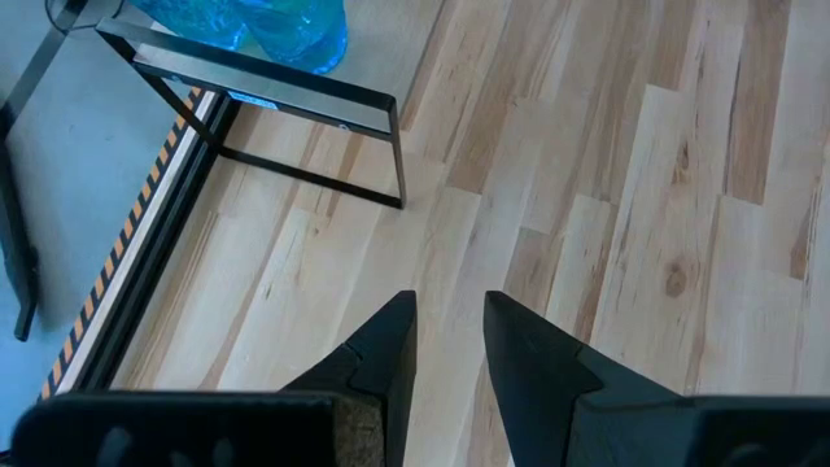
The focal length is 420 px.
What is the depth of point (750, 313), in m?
0.383
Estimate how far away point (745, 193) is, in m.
0.411
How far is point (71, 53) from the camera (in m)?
1.477
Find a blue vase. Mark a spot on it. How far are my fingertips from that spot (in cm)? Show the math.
Where the fingertips would meet: pixel (456, 311), depth ≈ 11.0 cm
Blue vase: pixel (295, 26), depth ≈ 23.9 cm
Ahead = object depth − fingertip depth = 23.9 − 11.0 = 12.9 cm
Right of the fingertips ≈ -8.0 cm
Down from the fingertips ≈ -14.0 cm
Total distance = √(ahead² + right² + down²) = √(12.9² + (-8.0)² + (-14.0)²) = 20.6 cm
